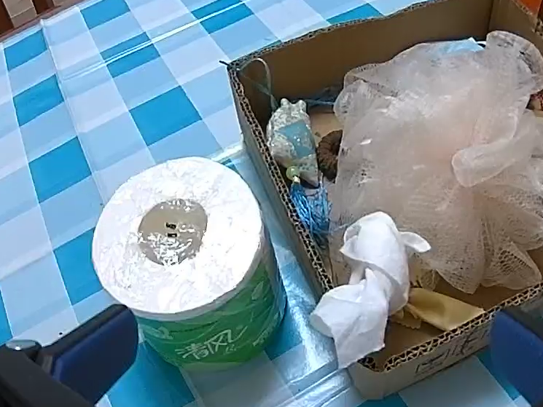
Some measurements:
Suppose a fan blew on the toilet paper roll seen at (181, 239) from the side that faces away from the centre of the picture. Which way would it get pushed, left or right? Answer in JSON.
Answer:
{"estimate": "right"}
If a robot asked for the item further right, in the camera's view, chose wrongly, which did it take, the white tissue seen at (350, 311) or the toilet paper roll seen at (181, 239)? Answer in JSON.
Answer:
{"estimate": "the toilet paper roll"}
